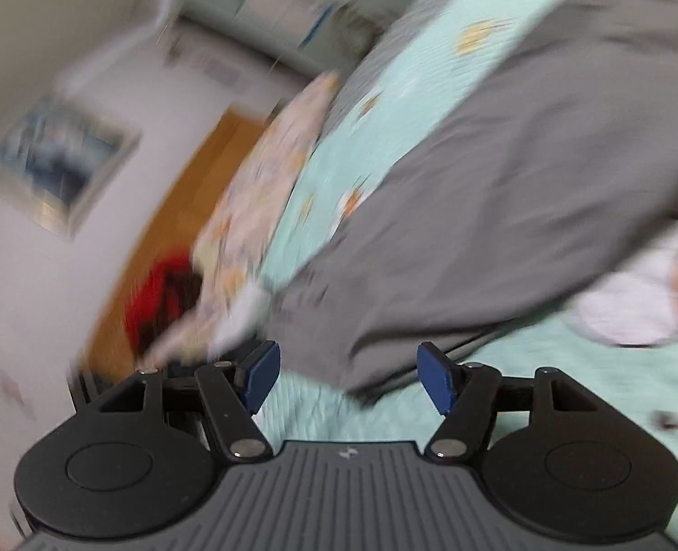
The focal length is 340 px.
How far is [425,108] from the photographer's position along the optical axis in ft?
1.519

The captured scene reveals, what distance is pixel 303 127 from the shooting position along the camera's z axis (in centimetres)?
139.6

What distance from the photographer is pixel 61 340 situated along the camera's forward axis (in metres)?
1.136

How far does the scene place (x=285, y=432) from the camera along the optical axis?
39.4 cm

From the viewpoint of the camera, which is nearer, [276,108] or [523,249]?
[523,249]

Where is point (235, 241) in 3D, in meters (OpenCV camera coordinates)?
(-0.341, -0.112, 1.096)

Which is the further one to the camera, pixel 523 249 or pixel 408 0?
pixel 408 0

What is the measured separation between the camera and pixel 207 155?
68.30 inches

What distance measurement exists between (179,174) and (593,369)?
6.099ft

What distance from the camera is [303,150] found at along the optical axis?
4.305 ft

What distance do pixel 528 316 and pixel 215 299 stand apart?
90.9 centimetres

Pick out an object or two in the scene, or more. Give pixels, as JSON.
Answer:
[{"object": "garment", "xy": [486, 198]}]

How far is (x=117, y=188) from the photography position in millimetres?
1505

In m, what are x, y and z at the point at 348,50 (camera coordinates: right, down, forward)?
(0.061, -1.684, 2.172)

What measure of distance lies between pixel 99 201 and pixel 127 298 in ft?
1.978

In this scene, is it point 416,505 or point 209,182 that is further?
point 209,182

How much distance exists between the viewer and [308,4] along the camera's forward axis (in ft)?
6.161

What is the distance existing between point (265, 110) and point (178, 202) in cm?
115.8
